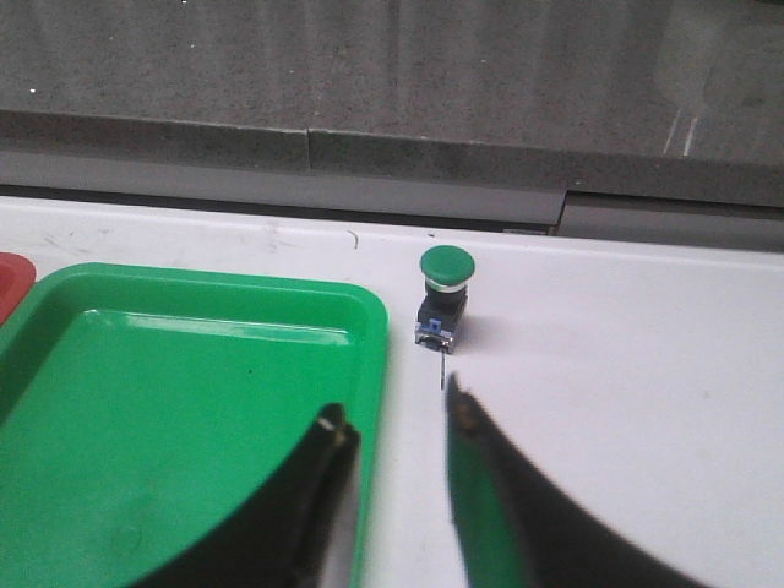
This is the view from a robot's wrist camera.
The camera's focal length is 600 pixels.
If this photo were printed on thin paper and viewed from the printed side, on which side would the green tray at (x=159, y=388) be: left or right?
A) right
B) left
B
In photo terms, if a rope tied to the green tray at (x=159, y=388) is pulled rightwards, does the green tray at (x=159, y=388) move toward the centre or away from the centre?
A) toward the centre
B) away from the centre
A
